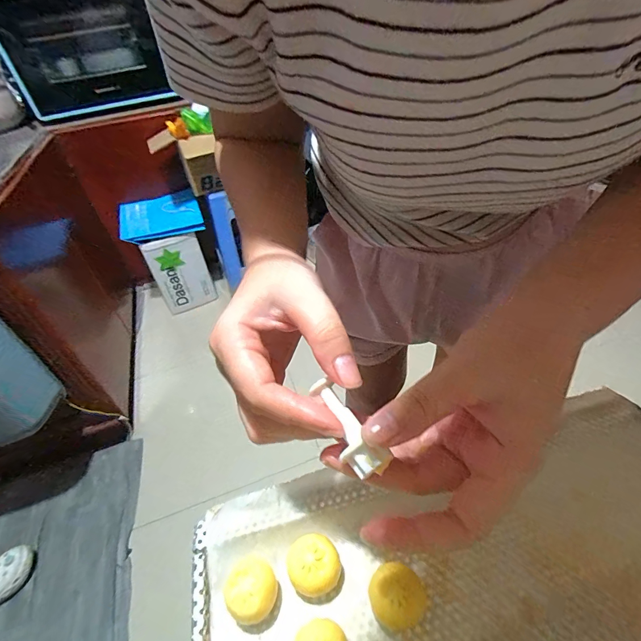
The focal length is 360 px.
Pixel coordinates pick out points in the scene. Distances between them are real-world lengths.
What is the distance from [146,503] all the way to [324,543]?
1103 millimetres

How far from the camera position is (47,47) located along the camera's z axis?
4.286 feet

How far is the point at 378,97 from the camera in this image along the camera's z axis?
0.698 ft

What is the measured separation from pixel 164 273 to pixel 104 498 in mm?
896

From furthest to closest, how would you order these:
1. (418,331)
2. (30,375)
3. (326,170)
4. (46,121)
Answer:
(46,121) > (30,375) > (418,331) > (326,170)

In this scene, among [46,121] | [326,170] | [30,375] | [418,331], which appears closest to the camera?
[326,170]

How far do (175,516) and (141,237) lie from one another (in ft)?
3.54

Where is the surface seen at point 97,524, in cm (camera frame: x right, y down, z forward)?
(-64.7, 59.2, 101.4)

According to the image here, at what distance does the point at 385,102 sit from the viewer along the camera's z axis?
8.40 inches

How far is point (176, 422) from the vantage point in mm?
1311

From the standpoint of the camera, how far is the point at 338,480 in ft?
0.74

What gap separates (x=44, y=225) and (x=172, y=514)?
110.3cm

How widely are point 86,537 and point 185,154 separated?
49.67 inches

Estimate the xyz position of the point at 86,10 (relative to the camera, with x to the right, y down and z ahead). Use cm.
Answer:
(-87.7, -115.9, 137.5)

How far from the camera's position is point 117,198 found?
5.558ft

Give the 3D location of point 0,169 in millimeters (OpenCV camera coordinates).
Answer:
(-880, -414, 992)

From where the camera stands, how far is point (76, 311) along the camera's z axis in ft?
4.92

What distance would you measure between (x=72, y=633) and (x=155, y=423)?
1.929 ft

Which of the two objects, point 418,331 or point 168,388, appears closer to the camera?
point 418,331

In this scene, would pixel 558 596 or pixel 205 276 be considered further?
pixel 205 276

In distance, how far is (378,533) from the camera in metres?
0.15

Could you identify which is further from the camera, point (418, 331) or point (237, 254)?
point (237, 254)

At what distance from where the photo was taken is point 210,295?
5.777 ft
